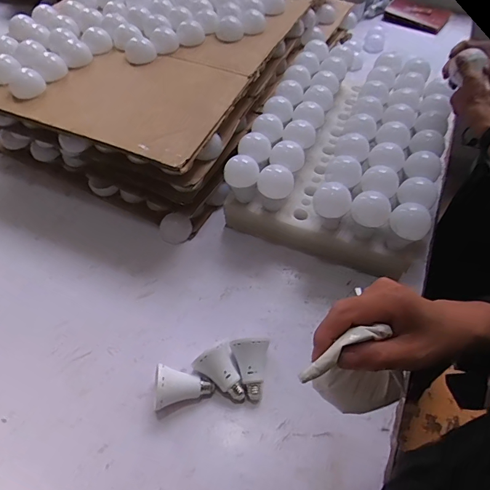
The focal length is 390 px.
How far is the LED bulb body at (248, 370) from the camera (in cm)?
61.2
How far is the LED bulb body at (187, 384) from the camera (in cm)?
59.8
